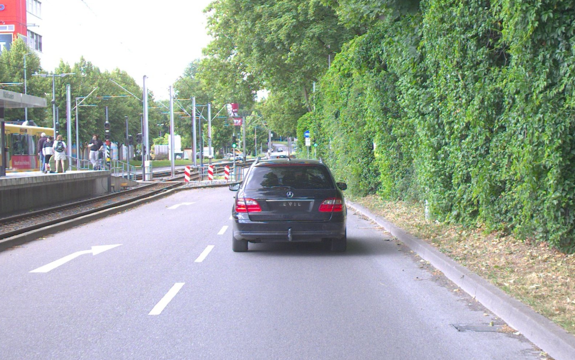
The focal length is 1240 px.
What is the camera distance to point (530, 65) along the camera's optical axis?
15.7m

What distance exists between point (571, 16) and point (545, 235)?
3083mm

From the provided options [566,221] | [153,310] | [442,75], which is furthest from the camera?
[442,75]

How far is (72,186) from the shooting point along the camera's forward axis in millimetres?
47334

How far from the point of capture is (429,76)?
73.5 feet

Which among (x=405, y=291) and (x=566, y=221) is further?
(x=566, y=221)

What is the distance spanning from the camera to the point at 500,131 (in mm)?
18171

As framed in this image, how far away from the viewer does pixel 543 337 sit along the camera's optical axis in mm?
10019

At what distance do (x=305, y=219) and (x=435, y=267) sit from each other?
222 centimetres

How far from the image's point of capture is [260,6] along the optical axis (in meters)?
55.0

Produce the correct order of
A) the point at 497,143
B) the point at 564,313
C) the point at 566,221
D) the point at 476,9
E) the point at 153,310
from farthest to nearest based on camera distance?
the point at 497,143
the point at 476,9
the point at 566,221
the point at 153,310
the point at 564,313

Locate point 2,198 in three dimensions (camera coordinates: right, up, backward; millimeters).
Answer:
(-8157, -514, -35564)

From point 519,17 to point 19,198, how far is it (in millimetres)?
25327

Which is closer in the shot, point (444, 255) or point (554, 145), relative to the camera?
point (554, 145)

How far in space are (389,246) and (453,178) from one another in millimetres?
2314

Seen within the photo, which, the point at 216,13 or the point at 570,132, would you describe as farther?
the point at 216,13

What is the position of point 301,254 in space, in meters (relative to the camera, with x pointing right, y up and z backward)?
(0.21, -1.15, -19.08)

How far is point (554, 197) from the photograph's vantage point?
15209mm

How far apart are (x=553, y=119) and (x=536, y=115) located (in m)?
0.44

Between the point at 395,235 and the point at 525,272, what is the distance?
31.3ft

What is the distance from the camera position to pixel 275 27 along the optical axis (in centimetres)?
5438

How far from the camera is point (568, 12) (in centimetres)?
1450

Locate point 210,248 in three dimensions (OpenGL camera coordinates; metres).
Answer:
(-1.28, -1.12, -20.46)
